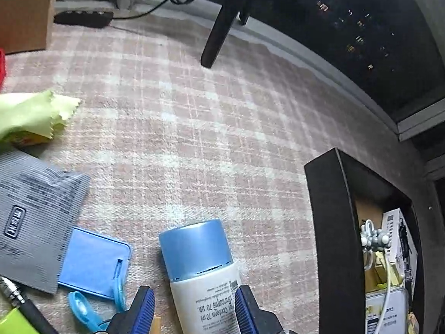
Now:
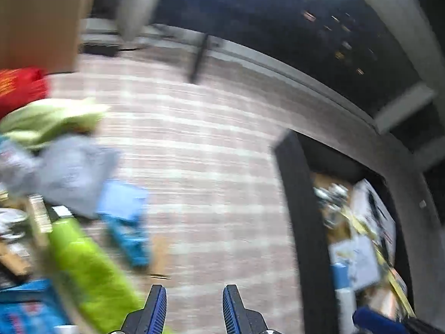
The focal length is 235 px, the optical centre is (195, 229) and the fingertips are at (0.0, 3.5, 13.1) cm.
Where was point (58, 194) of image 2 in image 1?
out of view
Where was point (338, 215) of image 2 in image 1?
[371, 258]
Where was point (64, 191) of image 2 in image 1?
[5, 255]
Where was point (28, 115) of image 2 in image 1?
out of view
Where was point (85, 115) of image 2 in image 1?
[38, 120]
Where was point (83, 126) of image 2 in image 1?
[38, 135]
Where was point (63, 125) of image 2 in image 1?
[6, 138]
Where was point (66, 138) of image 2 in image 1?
[10, 160]
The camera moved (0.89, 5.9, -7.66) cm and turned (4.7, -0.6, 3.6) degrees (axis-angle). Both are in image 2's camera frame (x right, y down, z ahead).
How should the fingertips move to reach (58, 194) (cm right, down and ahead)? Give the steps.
Match in image 1: out of view, so can't triangulate
Estimated depth ≈ 17.0 cm
Right of the camera ≈ -11.4 cm
Down from the camera ≈ -2.9 cm
From the fingertips = (right, down, depth) - fingertips = (-11.4, -2.9, 17.0) - (0.0, 3.5, 13.1) = (-11.4, -6.4, 3.9) cm
Between the fingers? no
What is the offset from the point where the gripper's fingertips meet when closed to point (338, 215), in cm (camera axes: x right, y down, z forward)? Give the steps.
Match in image 1: (371, 258)
Lens distortion: too large to triangulate
Estimated depth ≈ 29.2 cm
Right of the camera ≈ 20.4 cm
Down from the camera ≈ -1.9 cm
From the fingertips = (right, down, depth) - fingertips = (20.4, -1.9, 29.2) - (0.0, 3.5, 13.1) = (20.4, -5.4, 16.1) cm
Between the fingers? no
